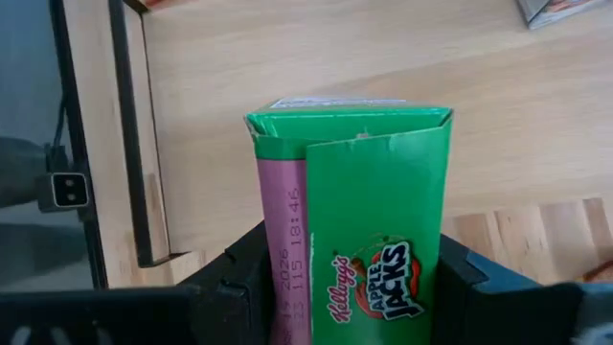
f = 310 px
If I drew a straight line from the green box located at 384,192 to pixel 329,193, how long would it be?
about 0.4 inches
Report the point-to-point distance between pixel 152,195 and pixel 87,238.
about 10.8 inches
